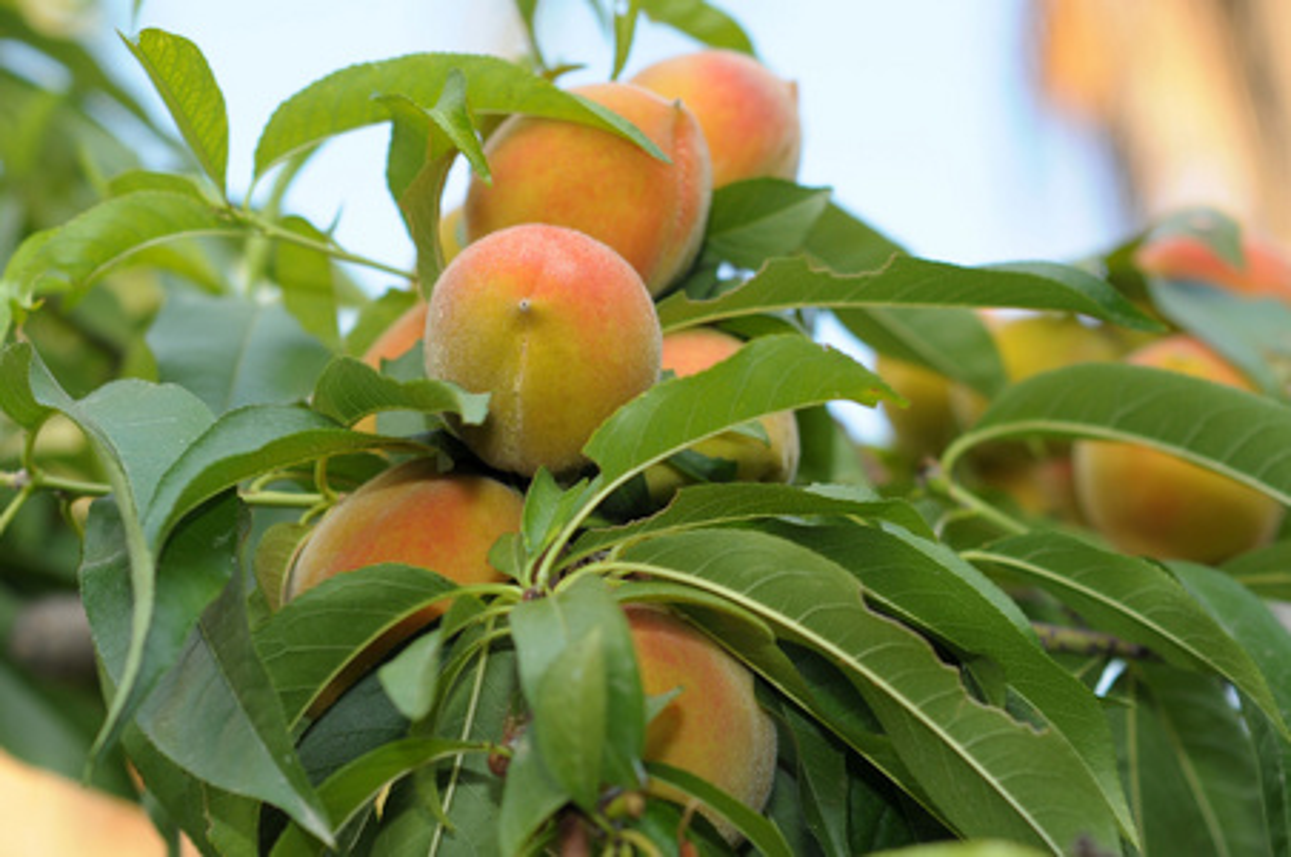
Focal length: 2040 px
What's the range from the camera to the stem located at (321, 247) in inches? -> 22.7 inches
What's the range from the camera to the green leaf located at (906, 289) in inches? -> 21.4 inches
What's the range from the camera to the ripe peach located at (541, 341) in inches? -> 19.1 inches
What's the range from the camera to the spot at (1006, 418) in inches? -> 25.7 inches
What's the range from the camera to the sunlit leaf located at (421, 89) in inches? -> 21.7 inches
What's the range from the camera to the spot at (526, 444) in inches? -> 19.5 inches
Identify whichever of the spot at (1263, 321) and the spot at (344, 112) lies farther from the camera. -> the spot at (1263, 321)
